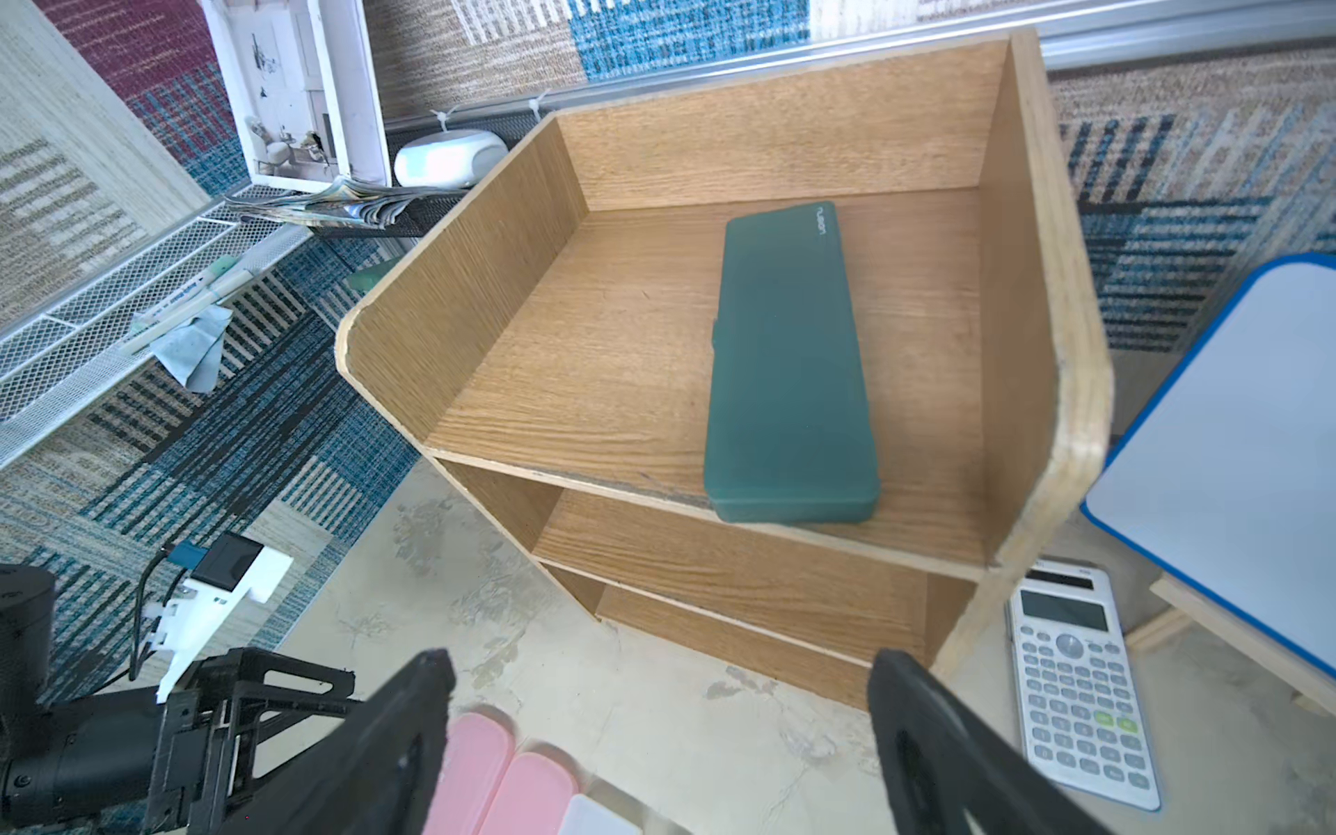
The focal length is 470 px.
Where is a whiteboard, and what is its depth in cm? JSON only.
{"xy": [1213, 491], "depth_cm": 32.7}
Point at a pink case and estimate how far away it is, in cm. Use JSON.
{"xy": [480, 743], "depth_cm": 47.7}
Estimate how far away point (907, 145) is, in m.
0.304
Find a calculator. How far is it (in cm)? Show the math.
Pixel: (1083, 726)
Endpoints: (1020, 701), (1131, 677)
Size in the image = √((1131 − 1020)² + (701 − 677)²) = 114 px
Real size ≈ 8.8 cm
Depth = focal length × real size / size in the image = 470 × 8.8 / 114 = 36.3 cm
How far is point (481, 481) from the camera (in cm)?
35.6
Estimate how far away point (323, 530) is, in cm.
73.2
